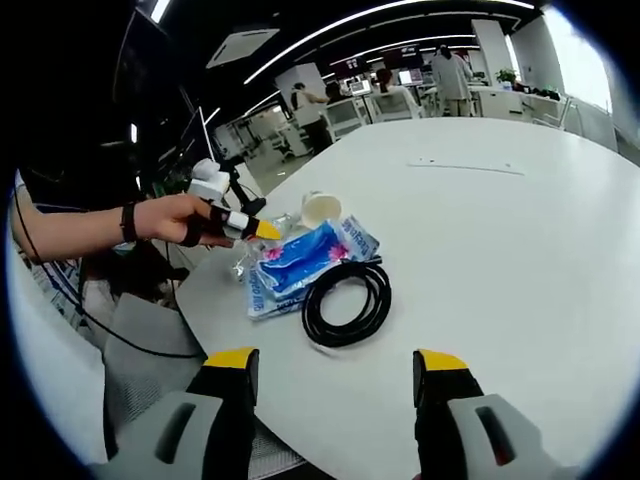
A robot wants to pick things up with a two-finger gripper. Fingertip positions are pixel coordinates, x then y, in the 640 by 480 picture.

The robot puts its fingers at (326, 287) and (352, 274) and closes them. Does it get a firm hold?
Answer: No

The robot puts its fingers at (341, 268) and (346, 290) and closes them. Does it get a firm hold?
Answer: Yes

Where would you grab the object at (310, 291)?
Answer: [[355, 300], [393, 276]]

